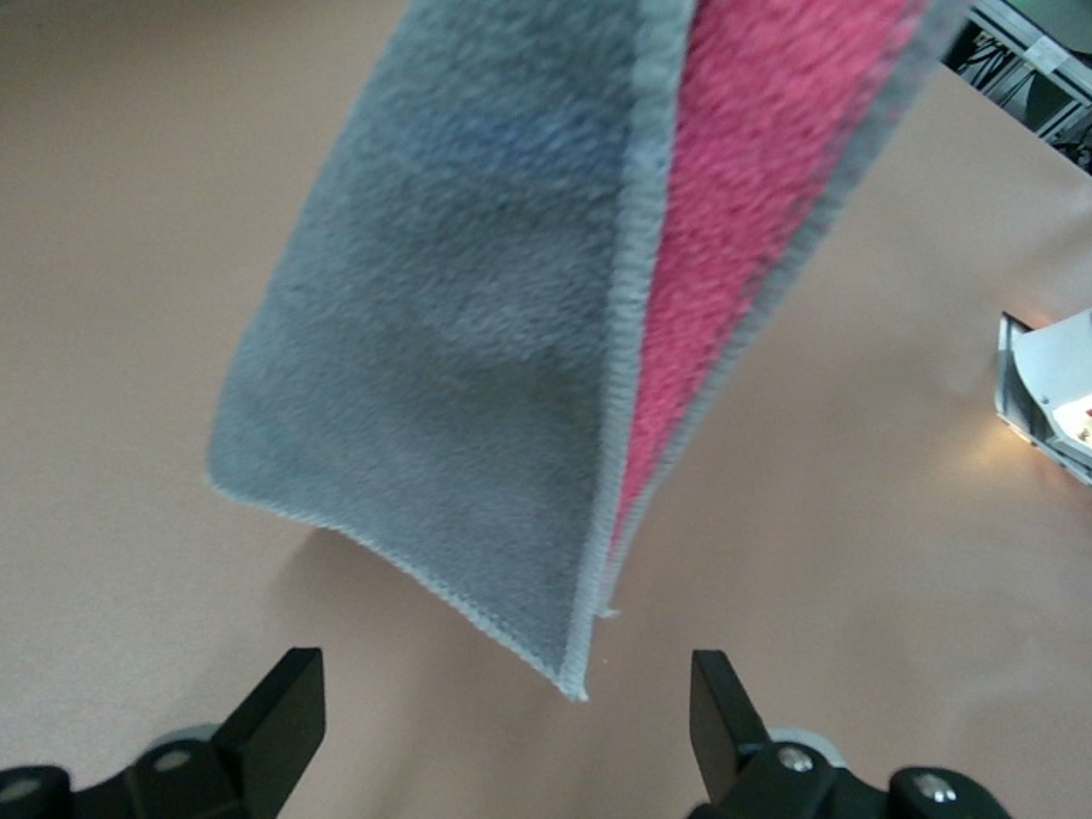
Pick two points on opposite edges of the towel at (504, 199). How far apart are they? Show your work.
Physical span ≈ 7.4 cm
Opposite edges: (351, 114), (752, 338)
Span in the image = sqrt((752 - 351)^2 + (338 - 114)^2) = 459 px
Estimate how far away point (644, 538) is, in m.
0.449
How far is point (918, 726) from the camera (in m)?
0.463
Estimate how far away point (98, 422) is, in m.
0.353
